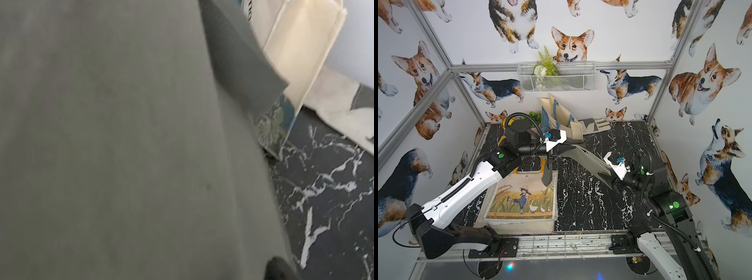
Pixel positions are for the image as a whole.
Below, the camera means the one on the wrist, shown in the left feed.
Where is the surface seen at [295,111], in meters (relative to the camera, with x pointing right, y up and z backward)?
(0.138, 0.036, -0.436)

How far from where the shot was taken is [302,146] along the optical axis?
542 mm

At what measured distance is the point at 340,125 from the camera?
573 mm

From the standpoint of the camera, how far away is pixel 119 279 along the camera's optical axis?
3.12 inches

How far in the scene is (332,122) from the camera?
57.4 centimetres

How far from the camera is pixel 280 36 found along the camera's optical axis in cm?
36.5

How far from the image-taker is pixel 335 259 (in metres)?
0.460

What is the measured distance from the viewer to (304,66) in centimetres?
39.1

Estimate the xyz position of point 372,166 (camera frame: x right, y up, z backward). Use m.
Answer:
(0.288, -0.034, -0.548)

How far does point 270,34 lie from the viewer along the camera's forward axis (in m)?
0.361

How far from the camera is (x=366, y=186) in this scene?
20.73 inches

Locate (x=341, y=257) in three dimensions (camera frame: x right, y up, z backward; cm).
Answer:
(19.6, -13.5, -46.2)
